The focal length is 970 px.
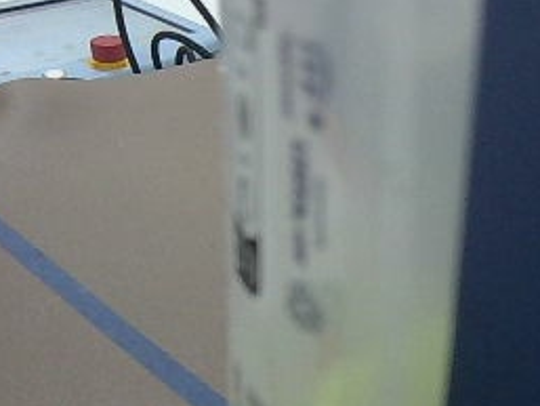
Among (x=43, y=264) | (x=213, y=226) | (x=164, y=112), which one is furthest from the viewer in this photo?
(x=164, y=112)

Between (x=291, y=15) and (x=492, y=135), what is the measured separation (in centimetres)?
2.8

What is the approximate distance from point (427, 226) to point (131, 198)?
0.352m

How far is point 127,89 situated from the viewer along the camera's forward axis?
22.76 inches

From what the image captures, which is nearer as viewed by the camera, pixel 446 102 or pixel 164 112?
pixel 446 102

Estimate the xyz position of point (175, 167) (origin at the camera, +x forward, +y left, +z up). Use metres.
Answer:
(0.488, 0.045, 0.017)

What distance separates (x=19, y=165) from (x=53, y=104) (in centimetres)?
7.6

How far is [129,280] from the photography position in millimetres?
396

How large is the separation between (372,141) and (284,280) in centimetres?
1.9

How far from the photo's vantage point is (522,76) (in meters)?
0.111

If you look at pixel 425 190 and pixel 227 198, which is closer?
pixel 425 190

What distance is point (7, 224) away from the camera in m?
0.439

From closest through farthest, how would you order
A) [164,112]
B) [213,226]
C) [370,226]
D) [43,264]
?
[370,226] → [43,264] → [213,226] → [164,112]

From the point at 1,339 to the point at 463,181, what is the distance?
0.278 meters

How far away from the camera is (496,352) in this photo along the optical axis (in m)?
0.114

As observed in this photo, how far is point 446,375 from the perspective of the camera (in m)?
0.116

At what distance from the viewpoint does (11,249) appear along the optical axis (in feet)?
1.373

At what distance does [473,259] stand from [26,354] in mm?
267

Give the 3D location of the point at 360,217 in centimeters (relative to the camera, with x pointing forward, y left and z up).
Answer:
(10.9, -1.0, -0.2)

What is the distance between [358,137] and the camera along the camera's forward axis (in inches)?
4.37

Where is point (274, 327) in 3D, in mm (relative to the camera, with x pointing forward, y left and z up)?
(117, -1, -15)

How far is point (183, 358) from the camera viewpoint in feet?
1.148

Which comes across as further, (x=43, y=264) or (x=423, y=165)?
(x=43, y=264)
